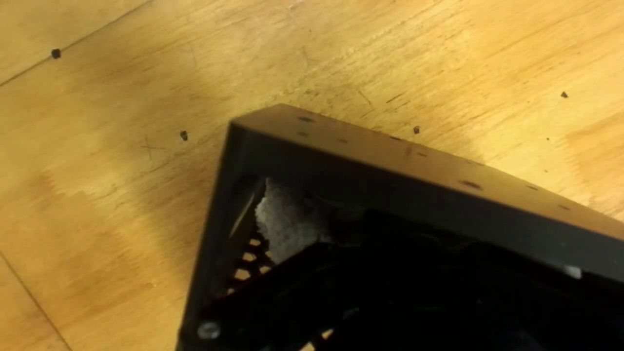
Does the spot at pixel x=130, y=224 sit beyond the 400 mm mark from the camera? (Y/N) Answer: N
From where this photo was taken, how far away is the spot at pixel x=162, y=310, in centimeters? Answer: ~23.8 cm
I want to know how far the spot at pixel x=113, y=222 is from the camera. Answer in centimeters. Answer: ~22.9 cm
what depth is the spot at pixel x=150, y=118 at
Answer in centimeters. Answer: ~22.0 cm
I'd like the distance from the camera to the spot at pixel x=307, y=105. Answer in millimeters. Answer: ~219 mm
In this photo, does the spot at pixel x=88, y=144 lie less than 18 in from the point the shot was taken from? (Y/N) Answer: Y
